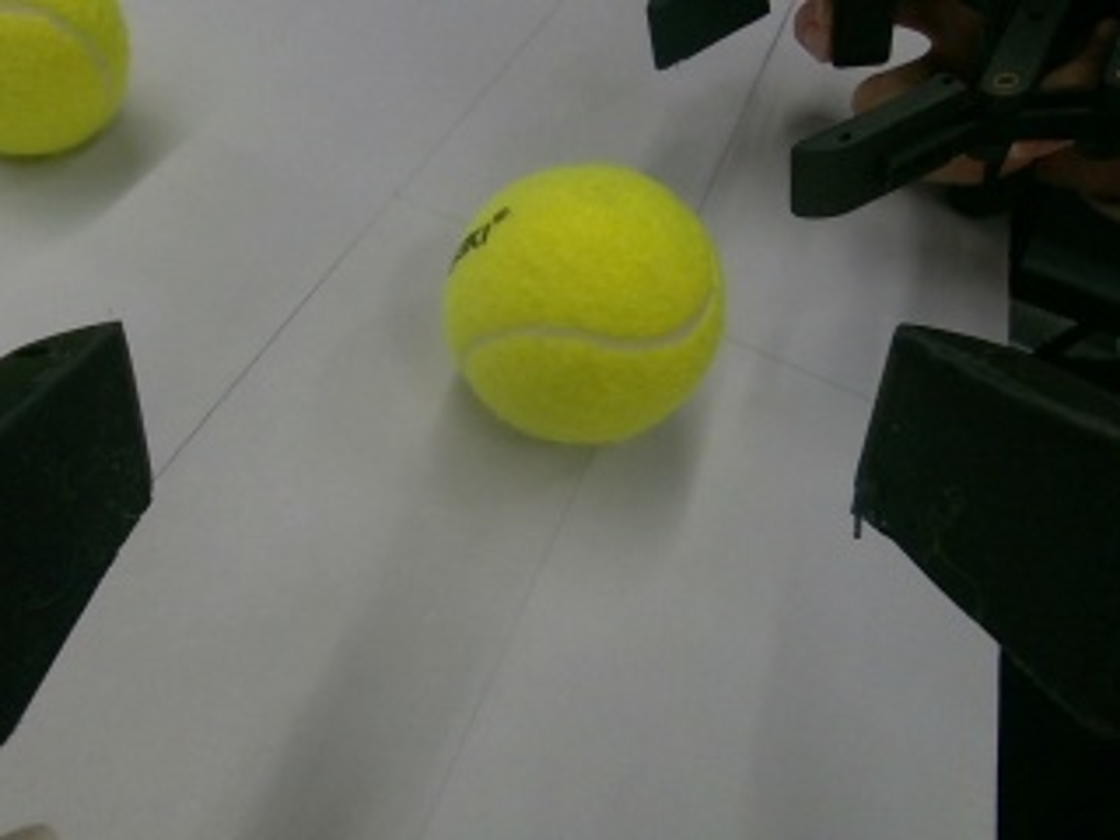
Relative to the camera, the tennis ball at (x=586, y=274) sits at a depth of 15.6 centimetres.
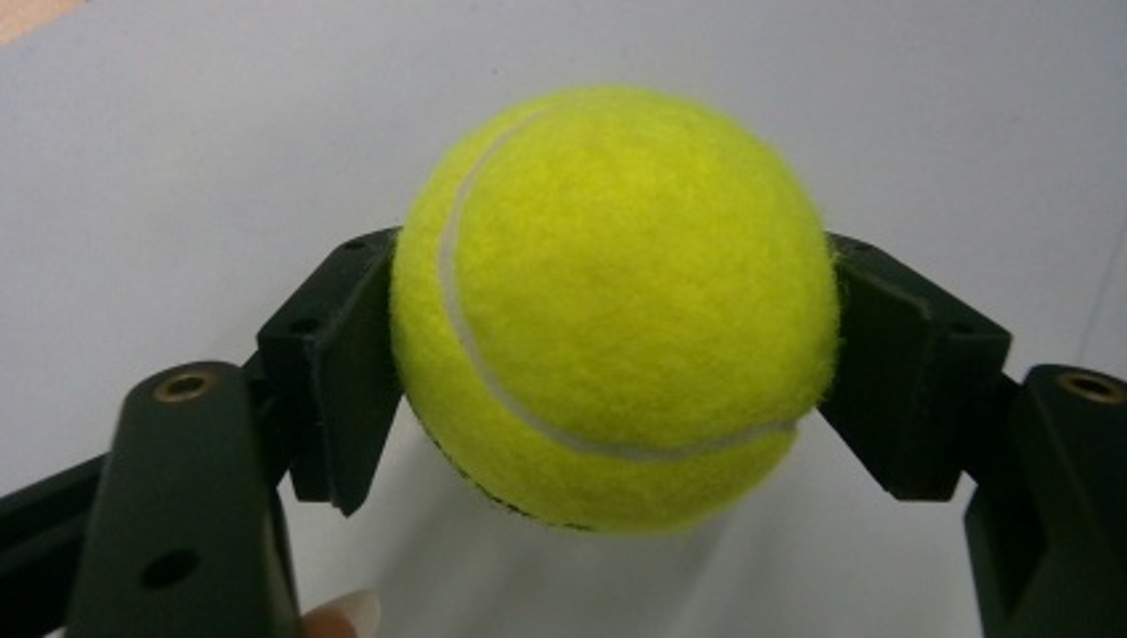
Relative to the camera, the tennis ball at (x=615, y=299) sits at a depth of 7.7 centimetres.
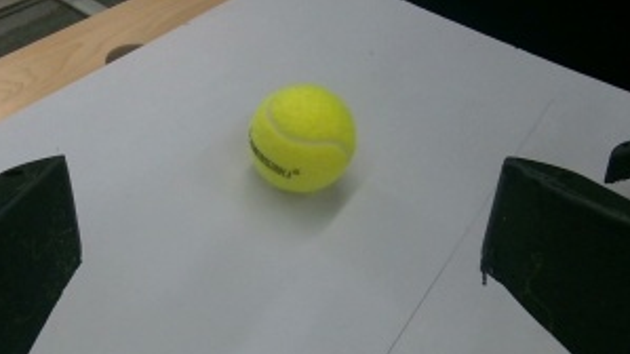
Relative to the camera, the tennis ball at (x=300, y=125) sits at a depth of 25.9 centimetres.
